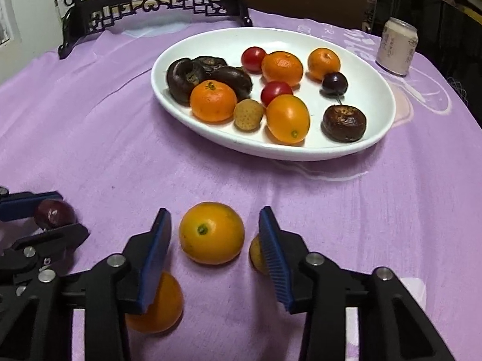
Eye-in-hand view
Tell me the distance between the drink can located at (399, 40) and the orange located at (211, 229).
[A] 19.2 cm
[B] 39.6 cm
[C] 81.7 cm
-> B
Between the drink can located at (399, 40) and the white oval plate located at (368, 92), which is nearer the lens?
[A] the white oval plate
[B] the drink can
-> A
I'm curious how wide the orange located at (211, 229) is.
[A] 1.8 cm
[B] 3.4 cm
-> B
